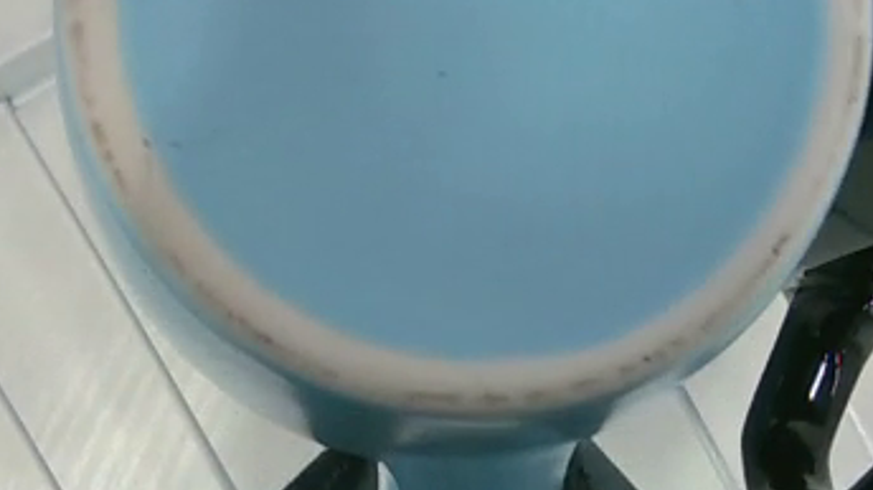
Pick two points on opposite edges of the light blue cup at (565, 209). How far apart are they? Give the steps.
Real span ≈ 5.0 cm
Edge pixels: (100, 209), (823, 209)
Span in the image = 823 − 100 = 723 px
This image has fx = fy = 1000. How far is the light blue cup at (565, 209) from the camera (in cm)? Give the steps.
Distance = focal length × real span ÷ span in the image = 1000 × 5.0 ÷ 723 = 6.9 cm
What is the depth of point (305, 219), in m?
0.066
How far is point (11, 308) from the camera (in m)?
0.213
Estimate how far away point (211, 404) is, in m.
0.215
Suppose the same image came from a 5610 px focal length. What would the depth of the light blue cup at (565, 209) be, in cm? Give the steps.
Distance = focal length × real span ÷ span in the image = 5610 × 5.0 ÷ 723 = 38.8 cm
